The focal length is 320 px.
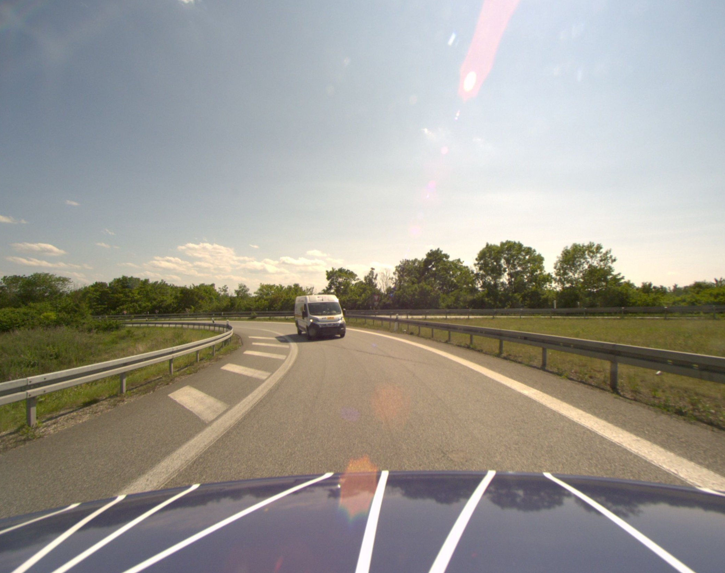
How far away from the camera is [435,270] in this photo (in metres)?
49.8

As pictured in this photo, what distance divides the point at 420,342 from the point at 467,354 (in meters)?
4.22

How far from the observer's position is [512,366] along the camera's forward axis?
7.28 meters

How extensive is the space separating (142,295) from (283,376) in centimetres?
9242

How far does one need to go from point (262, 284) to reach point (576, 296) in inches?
2491

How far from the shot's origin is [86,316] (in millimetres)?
45987

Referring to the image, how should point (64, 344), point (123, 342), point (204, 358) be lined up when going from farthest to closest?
point (123, 342) → point (64, 344) → point (204, 358)

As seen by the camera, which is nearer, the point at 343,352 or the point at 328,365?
the point at 328,365

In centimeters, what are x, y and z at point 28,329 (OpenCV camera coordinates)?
(-3407, 458, 3491)

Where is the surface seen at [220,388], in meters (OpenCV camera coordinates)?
(-3.27, 2.39, 7.46)

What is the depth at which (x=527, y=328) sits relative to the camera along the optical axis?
16787 mm

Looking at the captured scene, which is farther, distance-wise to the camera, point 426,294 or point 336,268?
point 336,268

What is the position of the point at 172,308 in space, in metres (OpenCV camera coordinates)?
(-42.82, 5.31, 75.23)

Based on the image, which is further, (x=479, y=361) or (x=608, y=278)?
(x=608, y=278)

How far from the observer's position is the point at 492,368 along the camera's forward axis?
7.48m

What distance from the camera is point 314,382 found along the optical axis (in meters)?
7.40

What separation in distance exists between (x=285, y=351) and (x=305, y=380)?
645 centimetres

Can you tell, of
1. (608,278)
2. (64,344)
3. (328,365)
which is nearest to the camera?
(328,365)

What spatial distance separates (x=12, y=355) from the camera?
26918 mm

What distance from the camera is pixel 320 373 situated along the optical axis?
8.43 metres

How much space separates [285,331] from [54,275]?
90.5 m

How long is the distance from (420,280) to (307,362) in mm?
39278

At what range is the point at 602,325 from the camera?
1603 cm
